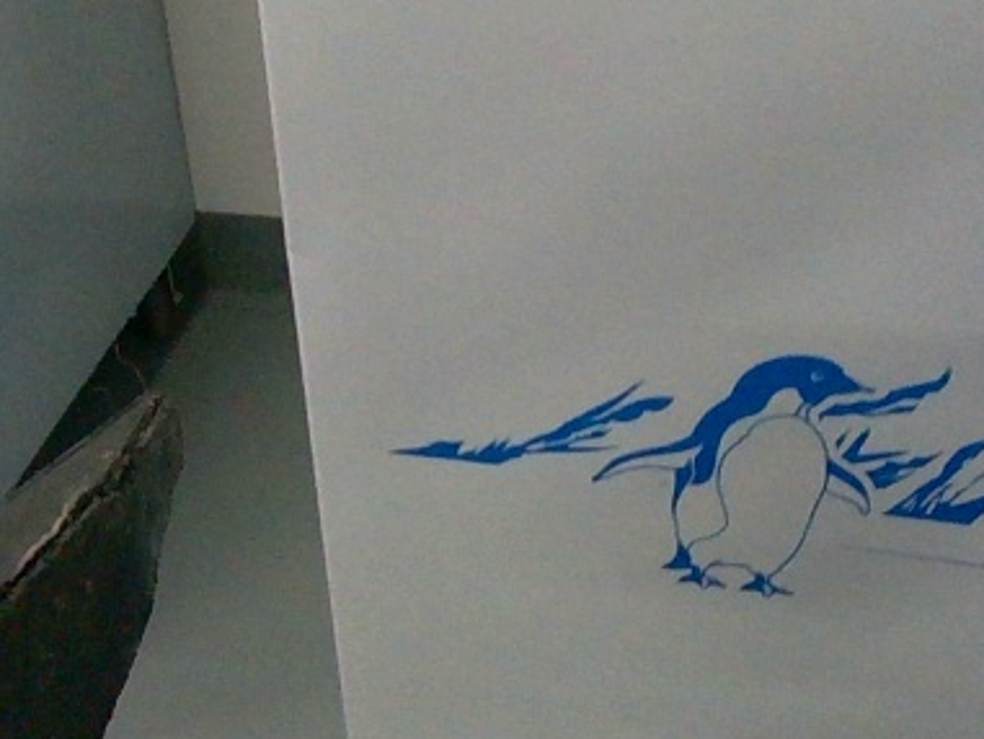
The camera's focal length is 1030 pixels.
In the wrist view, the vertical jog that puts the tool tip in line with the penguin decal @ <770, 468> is 20 cm down.
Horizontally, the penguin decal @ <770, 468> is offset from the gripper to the right.
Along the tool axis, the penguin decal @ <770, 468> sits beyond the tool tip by 21 cm.
